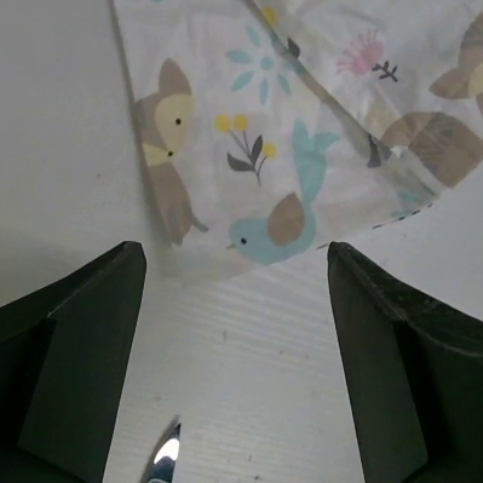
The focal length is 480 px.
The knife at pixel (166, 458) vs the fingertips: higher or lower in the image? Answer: In the image, the knife at pixel (166, 458) appears lower than the fingertips.
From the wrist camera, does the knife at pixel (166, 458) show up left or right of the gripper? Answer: The knife at pixel (166, 458) is positioned to the gripper's left.
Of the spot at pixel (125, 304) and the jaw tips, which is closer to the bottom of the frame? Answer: The spot at pixel (125, 304) is nearer the bottom of the frame than the jaw tips.
